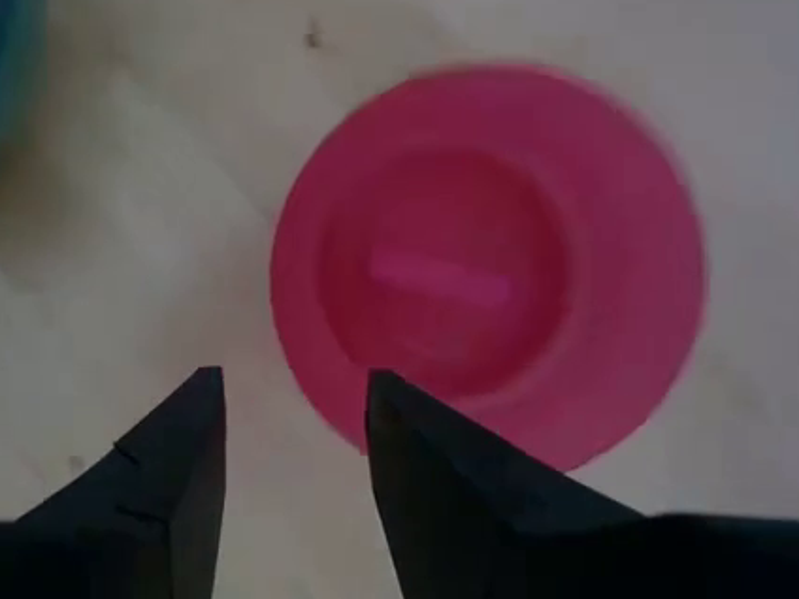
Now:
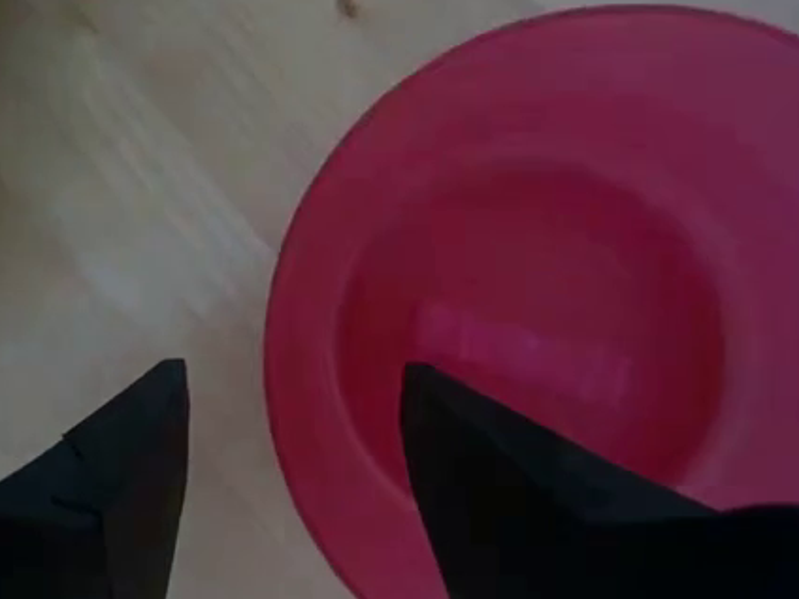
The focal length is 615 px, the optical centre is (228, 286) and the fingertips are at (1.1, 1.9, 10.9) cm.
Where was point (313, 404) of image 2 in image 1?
[304, 321]
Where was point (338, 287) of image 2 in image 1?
[314, 243]
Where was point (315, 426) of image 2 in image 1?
[306, 334]
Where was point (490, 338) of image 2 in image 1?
[421, 271]
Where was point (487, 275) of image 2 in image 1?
[416, 230]
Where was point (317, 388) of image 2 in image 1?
[305, 310]
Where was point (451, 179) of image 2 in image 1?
[389, 168]
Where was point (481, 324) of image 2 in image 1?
[412, 259]
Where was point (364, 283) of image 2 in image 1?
[332, 239]
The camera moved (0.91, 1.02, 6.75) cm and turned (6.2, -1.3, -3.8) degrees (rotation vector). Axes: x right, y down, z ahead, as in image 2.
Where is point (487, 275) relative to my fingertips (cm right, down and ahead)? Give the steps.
In image 1: (416, 230)
Lens distortion: small
Without the rotation = (416, 230) rotated by (-6.2, 1.3, 3.8) degrees = (432, 310)
Parallax in x = 432 - 487 = -55 px
Pixels from centre = 432 - 228 = 204 px
Depth = (focal length · move right - pixels from centre · move ahead) / parallax = (615 · 0.91 - 204 · 6.75) / (-55) = (559.65 - 1377) / (-55) = -817.35 / (-55) = 14.9 cm
Right of the camera = (x - centre x) · depth / focal length = (487 - 228) · 14.9 / 615 = 6.3 cm
Down from the camera = (y - centre y) · depth / focal length = (275 - 286) · 14.9 / 615 = -0.3 cm
From the fingertips = (right, down, depth) - fingertips = (6.3, -0.3, 14.9) - (1.1, 1.9, 10.9) = (5.2, -2.2, 4.0) cm
Between the fingers? no
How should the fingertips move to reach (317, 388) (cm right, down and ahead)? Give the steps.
In image 1: (305, 310)
Lens distortion: small
Without the rotation = (305, 310) rotated by (-6.2, 1.3, 3.8) degrees = (316, 383)
Parallax in y = 383 - 388 = -5 px, too small to triangulate
Estimated depth ≈ 13.3 cm
Right of the camera = (x - centre x) · depth / focal length = (317 - 228) · 13.3 / 615 = 1.9 cm
Down from the camera = (y - centre y) · depth / focal length = (388 - 286) · 13.3 / 615 = 2.2 cm
From the fingertips = (right, down, depth) - fingertips = (1.9, 2.2, 13.3) - (1.1, 1.9, 10.9) = (0.8, 0.3, 2.4) cm
Between the fingers? no
